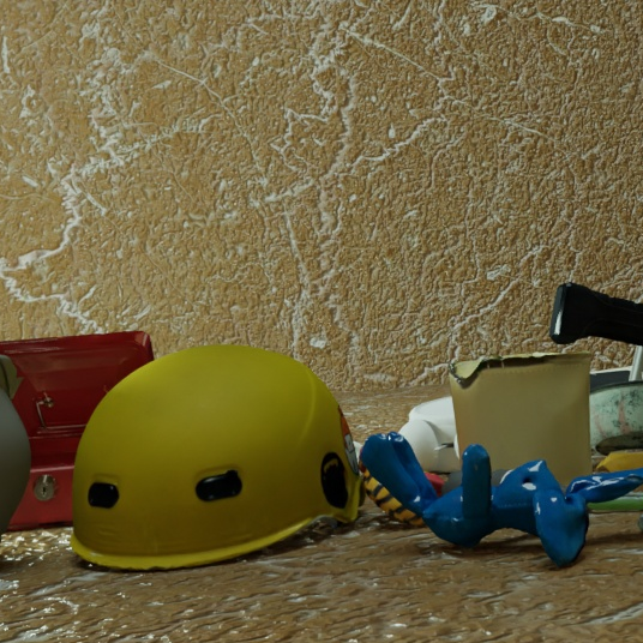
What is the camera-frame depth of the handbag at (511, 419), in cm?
84.4
